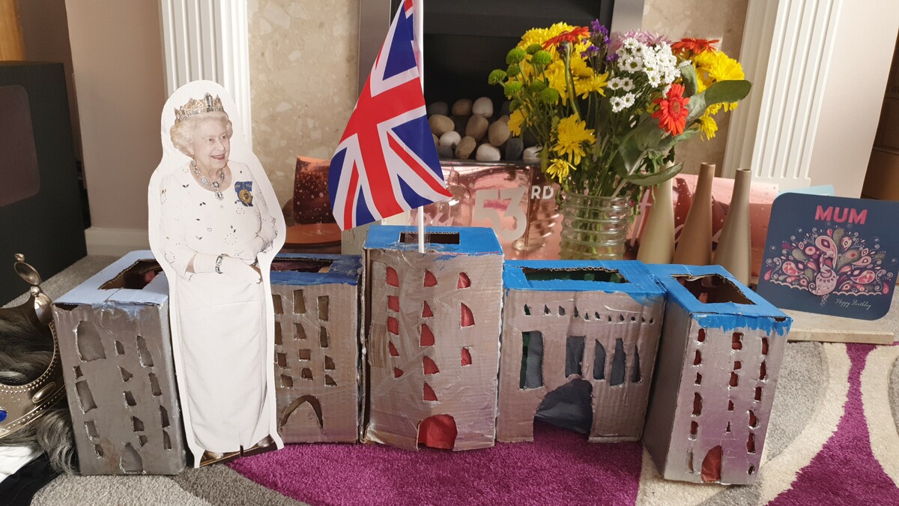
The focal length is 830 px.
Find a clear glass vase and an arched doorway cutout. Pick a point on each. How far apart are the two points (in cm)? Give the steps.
Clear glass vase: pixel (594, 227), depth ≈ 111.3 cm
Arched doorway cutout: pixel (569, 407), depth ≈ 105.2 cm
Offset in the image plane ≈ 23.4 cm
Depth offset = 111.3 − 105.2 = 6.1 cm
Total distance = √(offset in the image plane² + depth offset²) = √(23.4² + 6.1²) = 24.2 cm
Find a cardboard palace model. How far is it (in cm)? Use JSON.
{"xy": [433, 336], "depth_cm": 94.9}
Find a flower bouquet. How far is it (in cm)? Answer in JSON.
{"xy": [612, 117], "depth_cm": 105.1}
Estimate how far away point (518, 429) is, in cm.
101.9
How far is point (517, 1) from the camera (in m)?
1.538
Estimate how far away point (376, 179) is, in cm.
90.0
